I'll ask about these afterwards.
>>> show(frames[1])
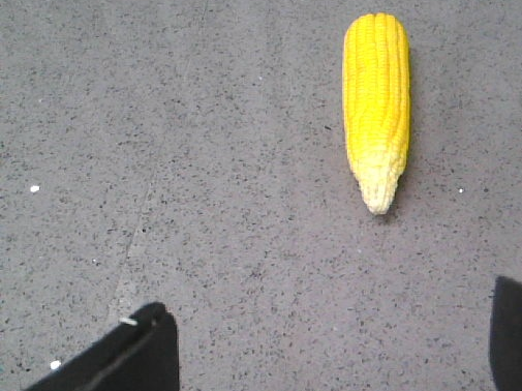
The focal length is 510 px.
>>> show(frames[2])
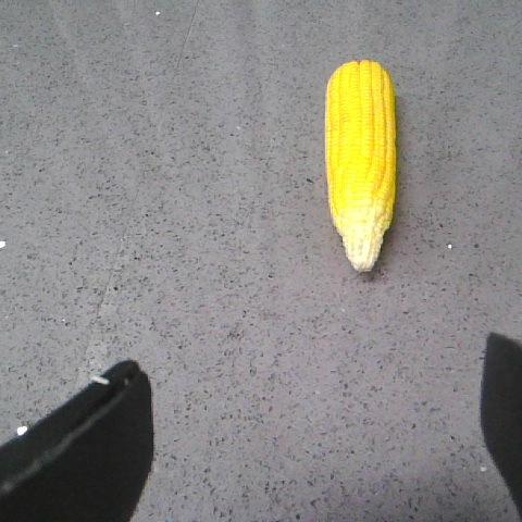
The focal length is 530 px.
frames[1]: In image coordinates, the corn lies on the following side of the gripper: right.
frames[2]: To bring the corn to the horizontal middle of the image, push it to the left.
